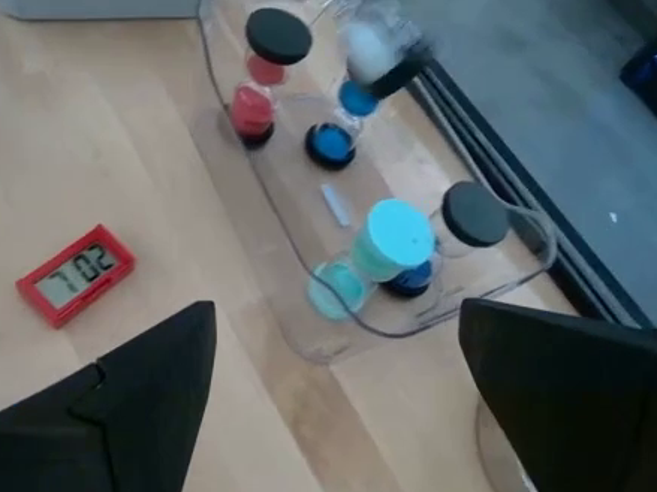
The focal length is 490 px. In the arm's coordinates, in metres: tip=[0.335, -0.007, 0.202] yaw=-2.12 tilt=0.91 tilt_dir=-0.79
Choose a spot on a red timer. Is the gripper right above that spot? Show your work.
Red timer: pixel (66, 284)
Going straight down, the gripper lands at: (210, 441)
Error right in the picture ≈ -0.097 m
Error up in the picture ≈ 0.084 m
Picture right, in the arm's axes = (cos(yaw), sin(yaw)) = (cos(-2.12), sin(-2.12)) = (-0.522, -0.853)
Picture up, in the arm's axes = (-sin(yaw), cos(yaw)) = (0.853, -0.522)
Move = error right × picture right + error up × picture up = -0.097 × (-0.522, -0.853) + 0.084 × (0.853, -0.522) = (0.122, 0.039) m
New position = tip + move = (0.335, -0.007) + (0.122, 0.039) = (0.457, 0.032) m
Length of the move = √(0.122² + 0.039²) = 0.128 m
Lined up (within 0.02 m)? 0.128 ≥ 0.02, so no
